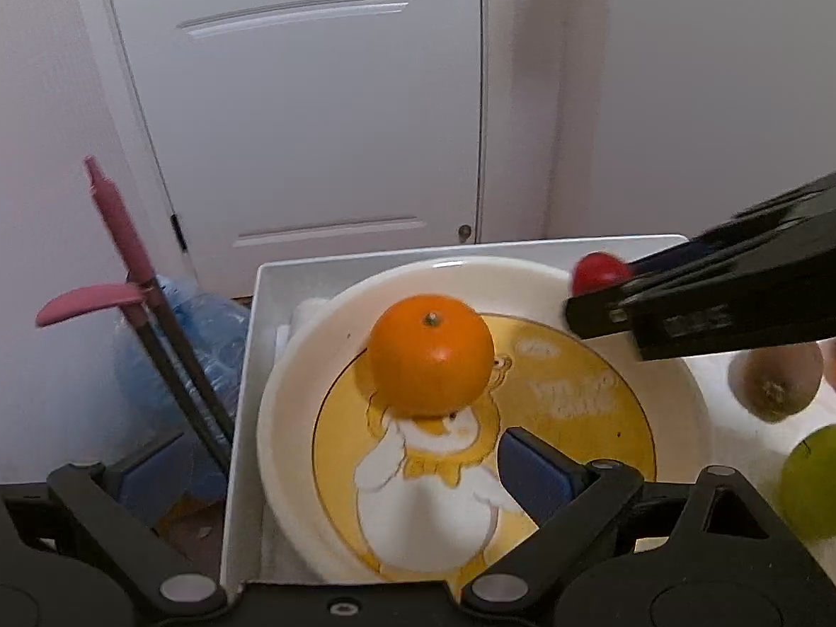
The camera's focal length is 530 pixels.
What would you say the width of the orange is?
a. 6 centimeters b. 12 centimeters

a.

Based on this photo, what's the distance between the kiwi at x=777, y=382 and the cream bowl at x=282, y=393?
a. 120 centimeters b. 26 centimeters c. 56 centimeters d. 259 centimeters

b.

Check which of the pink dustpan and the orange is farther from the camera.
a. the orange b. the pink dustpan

b.

